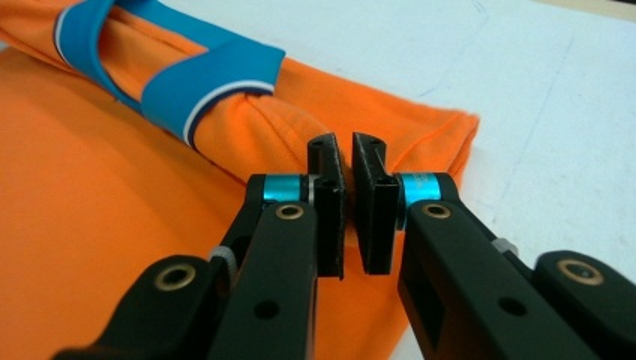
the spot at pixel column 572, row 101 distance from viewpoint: 23 centimeters
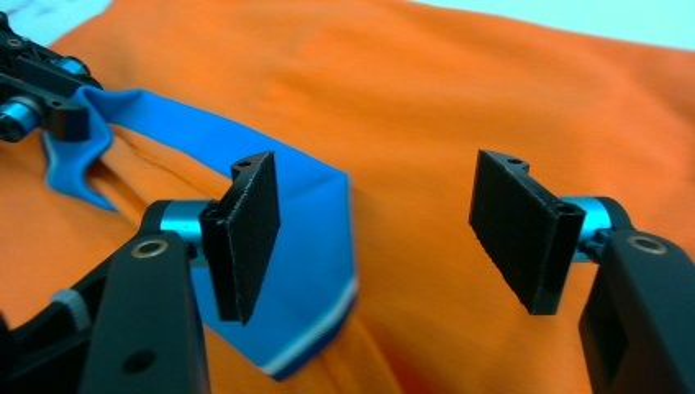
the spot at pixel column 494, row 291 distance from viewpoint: 14 centimeters
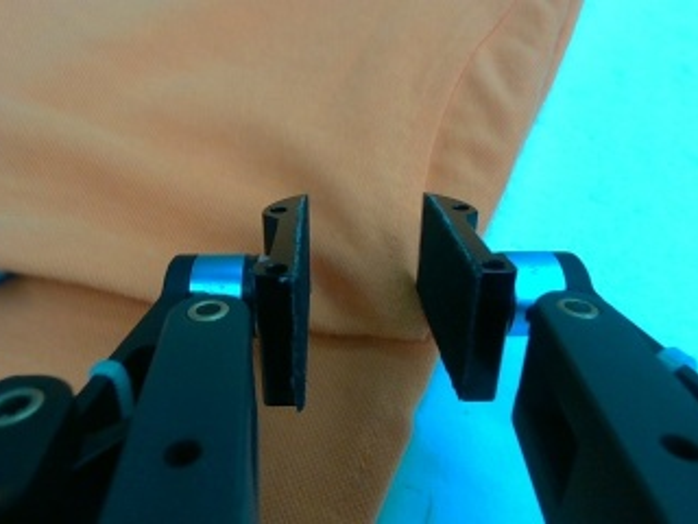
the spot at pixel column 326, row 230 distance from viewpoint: 11 centimeters
